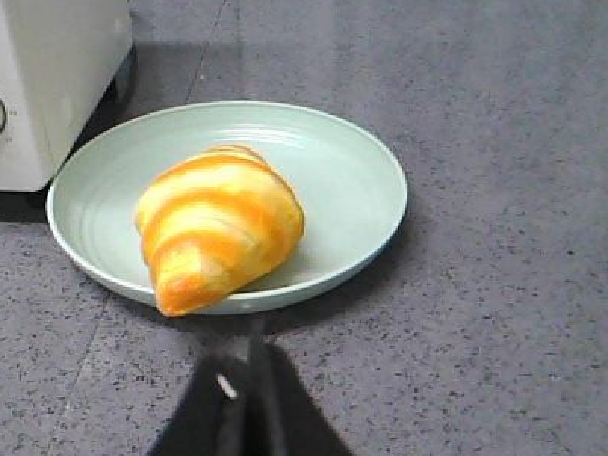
[request] How much do the fingers need to go left or right to get in line with the bread near <215, 228> in cm?
[reply] 1.1 cm to the left
[request] Along the gripper's pointing direction, how far is the fingertip plane from the bread near <215, 228> in cm?
[reply] 20.3 cm
